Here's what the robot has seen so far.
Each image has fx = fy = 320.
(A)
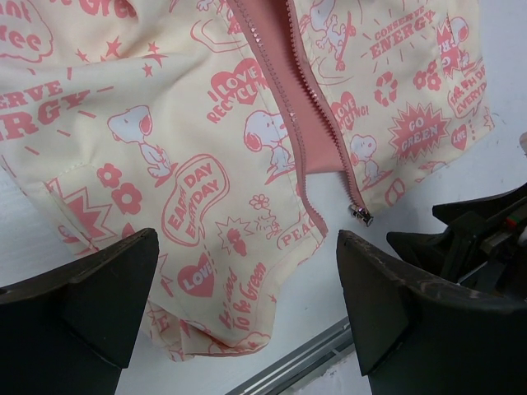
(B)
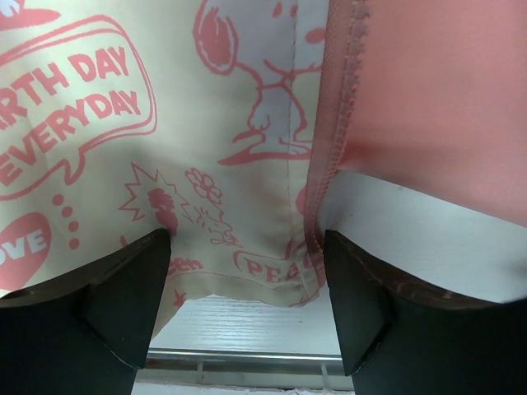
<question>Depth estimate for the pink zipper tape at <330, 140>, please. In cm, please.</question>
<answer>10.2 centimeters</answer>
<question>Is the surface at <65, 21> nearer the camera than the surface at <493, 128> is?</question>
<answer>yep</answer>
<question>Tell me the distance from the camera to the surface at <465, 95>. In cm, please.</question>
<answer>10.5 centimeters</answer>
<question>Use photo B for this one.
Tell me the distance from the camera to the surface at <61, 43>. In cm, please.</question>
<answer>9.5 centimeters</answer>
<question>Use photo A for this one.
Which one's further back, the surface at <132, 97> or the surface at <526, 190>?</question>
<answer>the surface at <526, 190></answer>
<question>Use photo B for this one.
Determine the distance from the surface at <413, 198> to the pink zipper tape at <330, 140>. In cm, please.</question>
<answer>5.9 centimeters</answer>
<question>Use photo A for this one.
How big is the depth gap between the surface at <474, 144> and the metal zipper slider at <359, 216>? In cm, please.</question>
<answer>6.8 centimeters</answer>
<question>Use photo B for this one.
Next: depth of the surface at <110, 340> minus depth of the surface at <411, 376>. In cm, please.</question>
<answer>2.4 centimeters</answer>
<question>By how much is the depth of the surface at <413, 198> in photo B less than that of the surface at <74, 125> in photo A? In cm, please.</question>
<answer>5.2 centimeters</answer>
